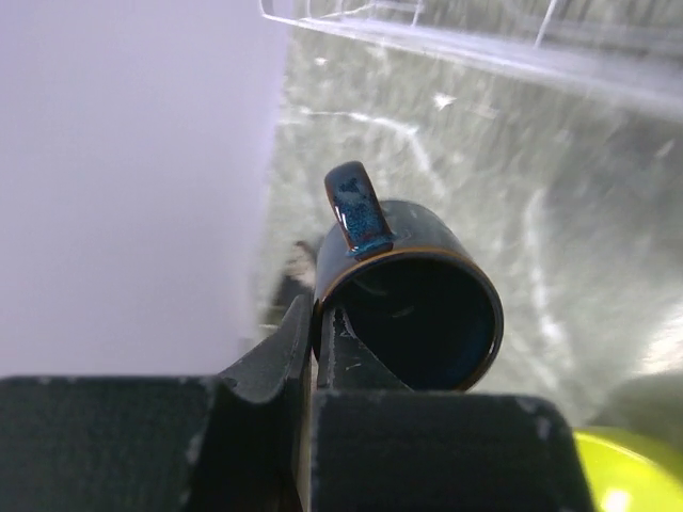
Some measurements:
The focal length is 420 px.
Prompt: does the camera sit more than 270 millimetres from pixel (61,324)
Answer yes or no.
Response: yes

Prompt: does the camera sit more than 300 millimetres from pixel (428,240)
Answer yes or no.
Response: no

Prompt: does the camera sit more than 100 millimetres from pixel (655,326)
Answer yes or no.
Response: yes

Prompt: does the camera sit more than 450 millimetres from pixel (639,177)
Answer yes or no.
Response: no

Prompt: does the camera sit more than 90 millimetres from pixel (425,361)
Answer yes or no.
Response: yes

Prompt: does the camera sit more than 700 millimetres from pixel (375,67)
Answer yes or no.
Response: no

